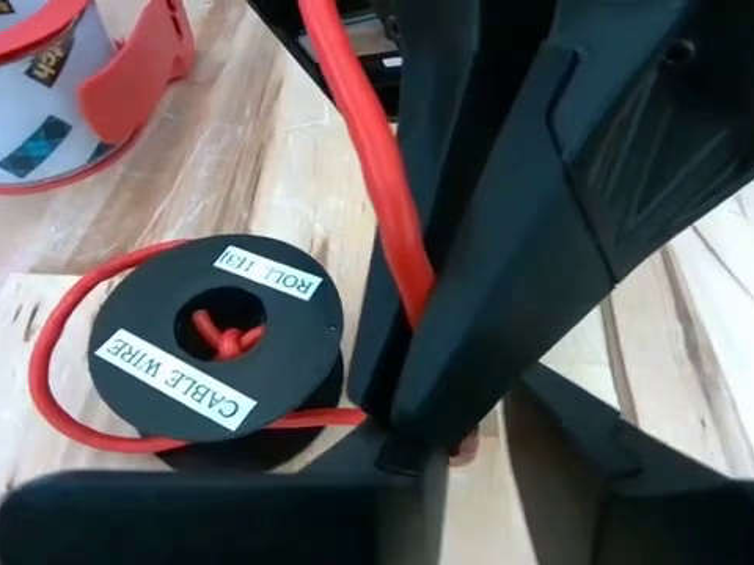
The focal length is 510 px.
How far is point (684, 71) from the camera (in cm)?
7.0
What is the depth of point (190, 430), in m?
0.123
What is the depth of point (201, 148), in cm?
23.4
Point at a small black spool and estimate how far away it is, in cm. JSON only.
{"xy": [217, 275], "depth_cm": 15.0}
